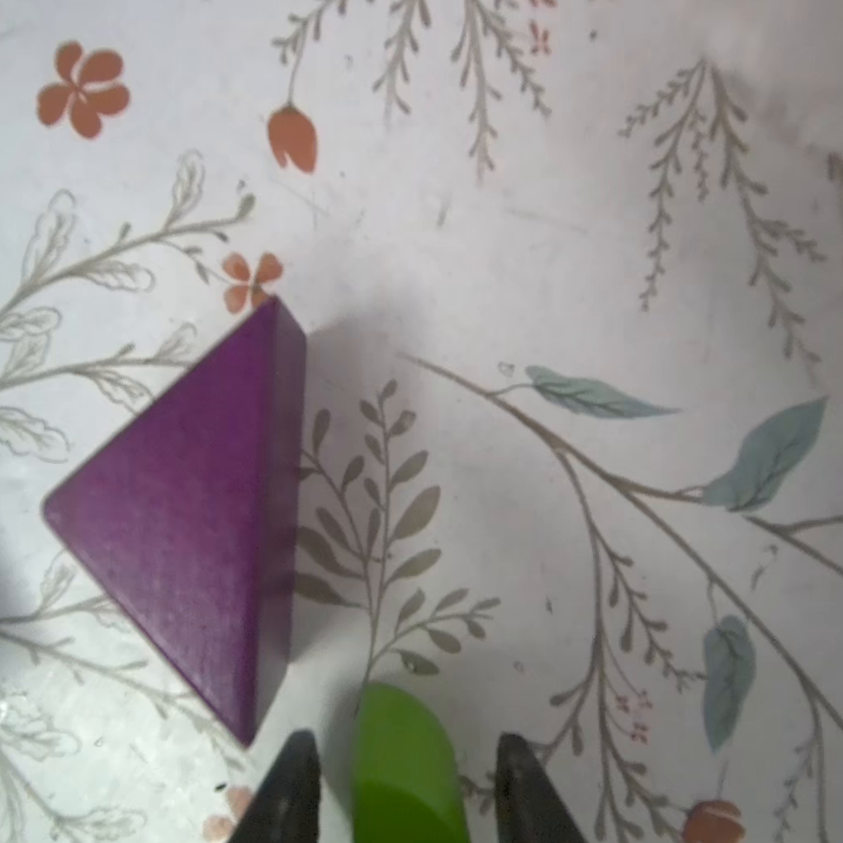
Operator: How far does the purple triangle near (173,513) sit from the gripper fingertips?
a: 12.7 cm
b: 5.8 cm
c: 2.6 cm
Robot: b: 5.8 cm
